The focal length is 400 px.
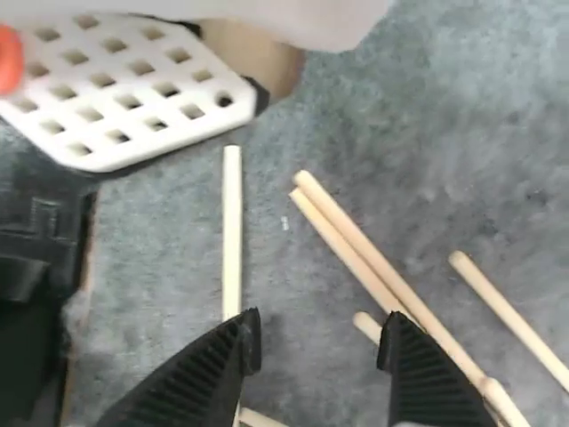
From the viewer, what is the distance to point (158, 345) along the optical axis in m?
0.160

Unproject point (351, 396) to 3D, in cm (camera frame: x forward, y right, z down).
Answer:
(17.0, 3.0, 7.9)

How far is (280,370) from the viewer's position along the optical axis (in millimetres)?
162

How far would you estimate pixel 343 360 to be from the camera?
0.163m

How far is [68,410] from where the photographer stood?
0.161 meters

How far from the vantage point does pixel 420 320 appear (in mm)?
160

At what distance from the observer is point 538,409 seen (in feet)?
0.588

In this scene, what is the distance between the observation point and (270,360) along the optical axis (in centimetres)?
16.3

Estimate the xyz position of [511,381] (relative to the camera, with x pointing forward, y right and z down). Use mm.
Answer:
(176, 101, 75)

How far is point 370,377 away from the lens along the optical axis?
0.553ft

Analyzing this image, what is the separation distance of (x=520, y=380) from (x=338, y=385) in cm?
8.1

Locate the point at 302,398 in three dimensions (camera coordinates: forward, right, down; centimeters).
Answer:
(16.7, 1.0, 7.8)

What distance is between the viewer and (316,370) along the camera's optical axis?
0.537 ft

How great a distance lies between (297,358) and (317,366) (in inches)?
0.43
